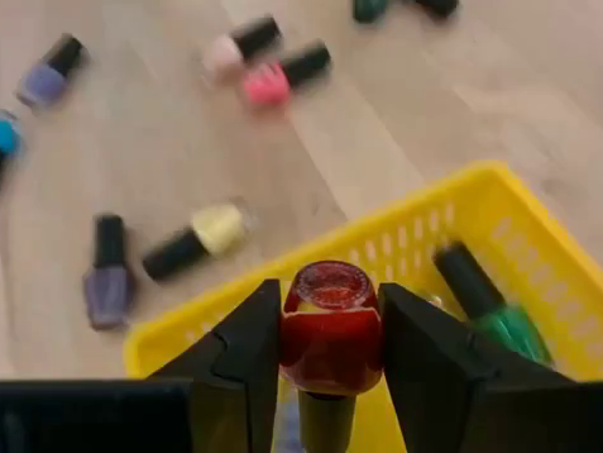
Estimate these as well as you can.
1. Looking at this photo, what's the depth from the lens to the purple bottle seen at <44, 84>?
28.8 cm
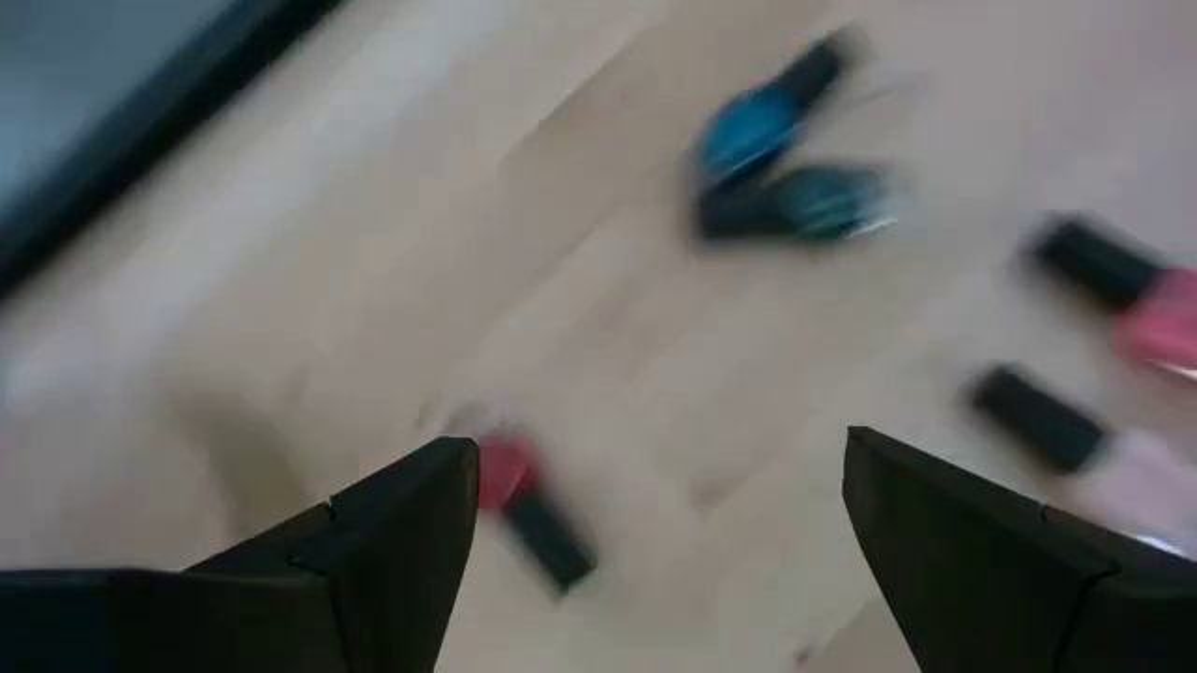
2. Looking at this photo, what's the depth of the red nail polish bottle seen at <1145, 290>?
16.2 cm
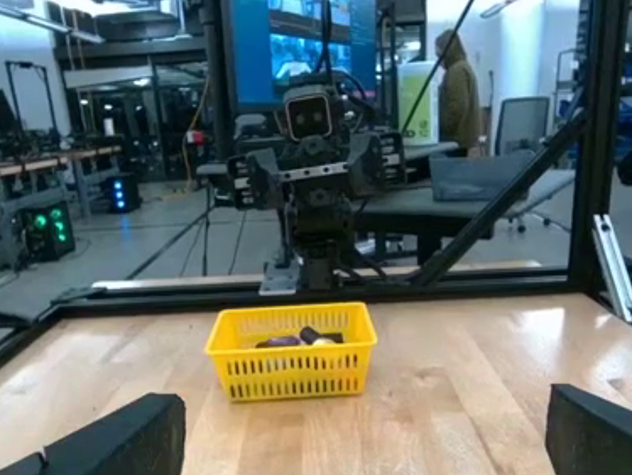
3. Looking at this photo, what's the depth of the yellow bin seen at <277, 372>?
48.8 cm
